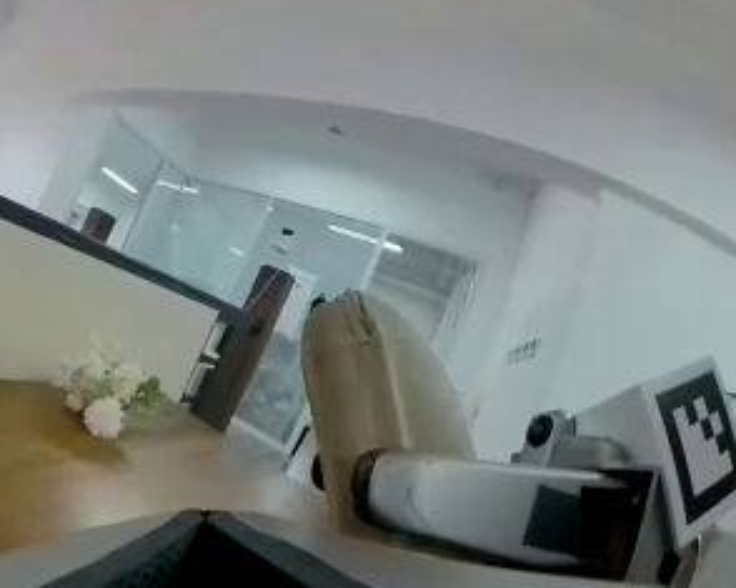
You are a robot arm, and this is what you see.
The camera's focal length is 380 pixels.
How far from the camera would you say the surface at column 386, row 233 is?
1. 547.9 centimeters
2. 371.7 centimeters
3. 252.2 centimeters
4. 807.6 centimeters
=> 2.
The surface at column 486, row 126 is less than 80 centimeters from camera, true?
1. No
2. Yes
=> 1.
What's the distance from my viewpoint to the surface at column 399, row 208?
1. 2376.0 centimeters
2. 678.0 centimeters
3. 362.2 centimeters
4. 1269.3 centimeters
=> 3.
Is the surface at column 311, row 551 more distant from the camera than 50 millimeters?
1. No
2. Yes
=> 2.
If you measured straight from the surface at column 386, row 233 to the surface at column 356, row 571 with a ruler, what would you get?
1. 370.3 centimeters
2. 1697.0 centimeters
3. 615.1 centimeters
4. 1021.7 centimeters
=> 1.
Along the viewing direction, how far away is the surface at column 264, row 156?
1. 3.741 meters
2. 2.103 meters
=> 1.
